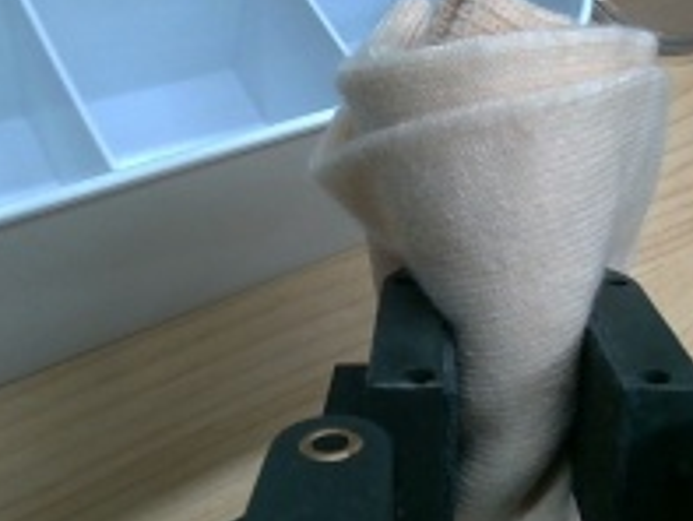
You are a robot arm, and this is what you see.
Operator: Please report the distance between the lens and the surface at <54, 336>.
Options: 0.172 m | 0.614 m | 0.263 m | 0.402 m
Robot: 0.172 m
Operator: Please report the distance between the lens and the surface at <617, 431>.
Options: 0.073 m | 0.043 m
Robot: 0.073 m
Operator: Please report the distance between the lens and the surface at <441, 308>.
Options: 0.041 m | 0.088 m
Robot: 0.088 m
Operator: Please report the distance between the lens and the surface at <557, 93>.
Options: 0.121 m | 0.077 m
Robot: 0.077 m
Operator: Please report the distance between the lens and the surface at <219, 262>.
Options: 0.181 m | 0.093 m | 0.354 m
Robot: 0.181 m
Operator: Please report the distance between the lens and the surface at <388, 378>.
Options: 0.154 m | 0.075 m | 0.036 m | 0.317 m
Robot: 0.075 m
